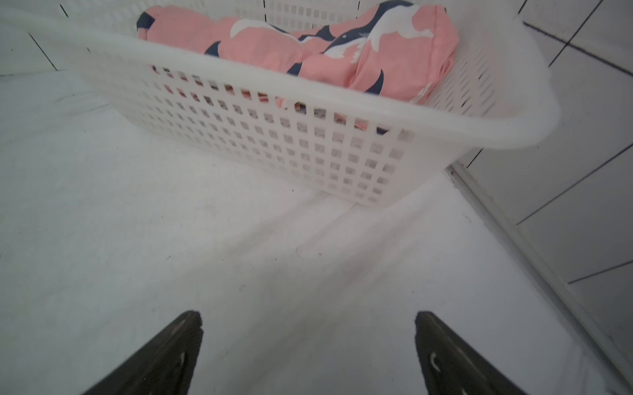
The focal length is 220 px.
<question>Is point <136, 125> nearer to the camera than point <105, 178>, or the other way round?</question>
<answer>Point <105, 178>.</answer>
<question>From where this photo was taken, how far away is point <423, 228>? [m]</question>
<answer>~0.184 m.</answer>
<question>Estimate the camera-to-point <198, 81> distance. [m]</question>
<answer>~0.143 m.</answer>
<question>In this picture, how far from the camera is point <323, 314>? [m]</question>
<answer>~0.143 m.</answer>
